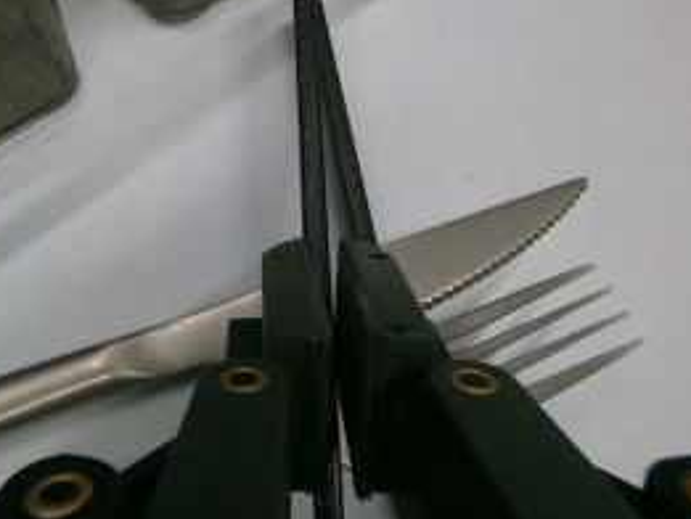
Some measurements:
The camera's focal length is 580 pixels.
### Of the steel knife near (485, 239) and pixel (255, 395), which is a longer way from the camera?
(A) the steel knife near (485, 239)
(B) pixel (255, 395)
(A)

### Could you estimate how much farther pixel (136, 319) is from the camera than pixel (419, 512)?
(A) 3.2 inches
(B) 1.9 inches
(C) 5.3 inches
(B)

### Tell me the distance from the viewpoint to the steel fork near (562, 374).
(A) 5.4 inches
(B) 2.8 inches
(A)

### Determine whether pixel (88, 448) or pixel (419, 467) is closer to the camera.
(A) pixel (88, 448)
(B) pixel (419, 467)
(B)

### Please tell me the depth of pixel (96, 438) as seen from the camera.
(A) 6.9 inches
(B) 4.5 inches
(B)

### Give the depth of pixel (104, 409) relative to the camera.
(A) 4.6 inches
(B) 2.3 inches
(A)

